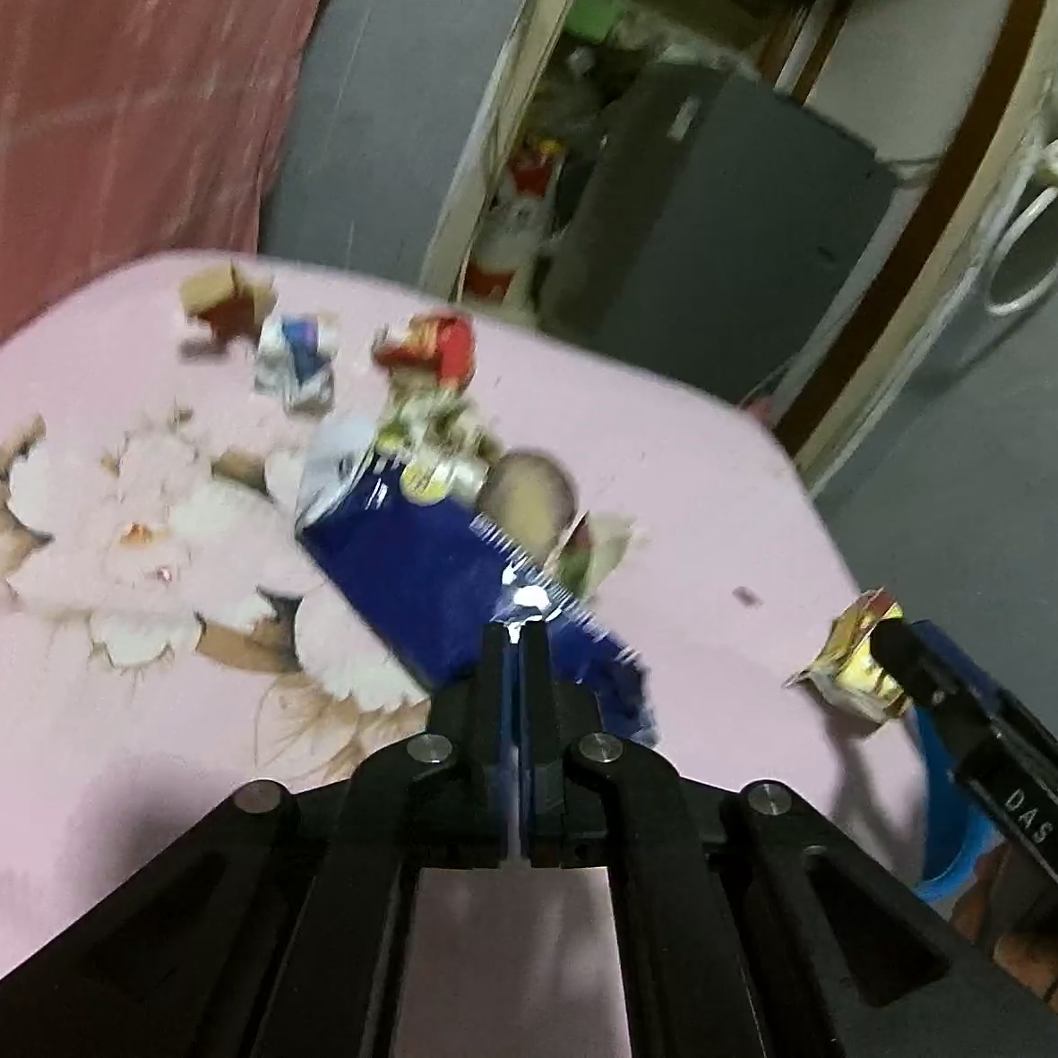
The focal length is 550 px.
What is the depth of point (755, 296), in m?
1.03
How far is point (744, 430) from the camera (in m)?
0.34
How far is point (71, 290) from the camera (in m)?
0.23
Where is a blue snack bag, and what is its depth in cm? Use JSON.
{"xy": [425, 571], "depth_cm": 14.8}
